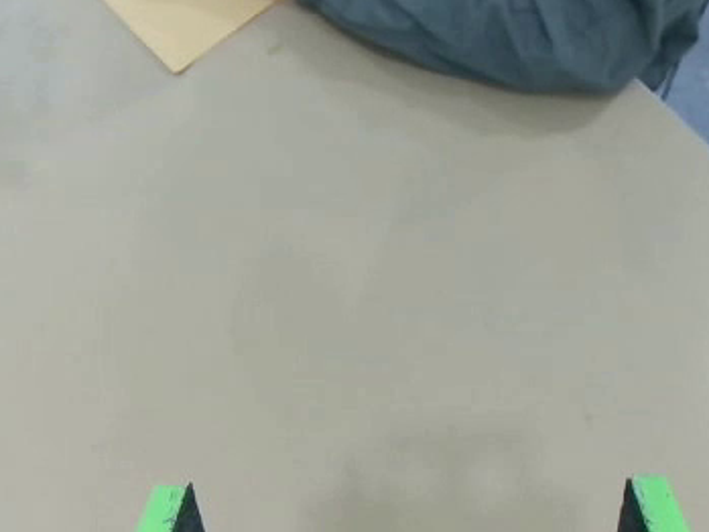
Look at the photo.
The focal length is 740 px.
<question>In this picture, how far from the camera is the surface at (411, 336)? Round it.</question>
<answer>The z-distance from the camera to the surface at (411, 336) is 47cm.</answer>
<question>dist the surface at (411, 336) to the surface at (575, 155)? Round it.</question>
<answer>The vector from the surface at (411, 336) to the surface at (575, 155) has a length of 17cm.</answer>
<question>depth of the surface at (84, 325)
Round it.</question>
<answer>Along the camera's viewing axis, the surface at (84, 325) is 49cm out.</answer>
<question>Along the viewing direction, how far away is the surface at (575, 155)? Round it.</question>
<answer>The scene depth at the surface at (575, 155) is 50cm.</answer>
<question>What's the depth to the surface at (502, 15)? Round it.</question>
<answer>Seen from the camera, the surface at (502, 15) lies at a depth of 46cm.</answer>
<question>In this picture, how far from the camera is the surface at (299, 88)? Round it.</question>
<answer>Looking through the camera, the surface at (299, 88) is about 54cm away.</answer>
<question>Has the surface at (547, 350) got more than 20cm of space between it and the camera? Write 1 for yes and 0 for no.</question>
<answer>1</answer>
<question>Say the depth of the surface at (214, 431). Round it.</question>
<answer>The distance from the camera to the surface at (214, 431) is 46cm.</answer>
